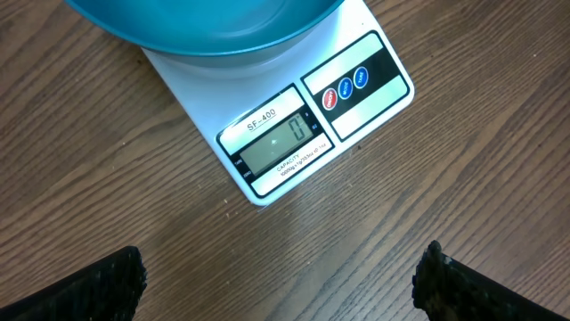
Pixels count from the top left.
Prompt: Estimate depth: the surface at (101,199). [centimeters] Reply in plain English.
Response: Seen from the camera, the surface at (101,199) lies at a depth of 21.3 centimeters.

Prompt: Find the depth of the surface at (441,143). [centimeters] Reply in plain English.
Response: Measured from the camera, the surface at (441,143) is 23.6 centimeters away.

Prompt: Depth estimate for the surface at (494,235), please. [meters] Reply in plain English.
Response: The camera is separated from the surface at (494,235) by 0.238 meters.

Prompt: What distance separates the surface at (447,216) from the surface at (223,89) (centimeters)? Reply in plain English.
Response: The straight-line distance between the surface at (447,216) and the surface at (223,89) is 20.2 centimeters.

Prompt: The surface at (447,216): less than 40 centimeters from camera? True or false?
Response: true

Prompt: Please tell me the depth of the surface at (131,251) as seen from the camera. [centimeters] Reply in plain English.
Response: From the viewpoint of this photo, the surface at (131,251) is 8.9 centimeters away.

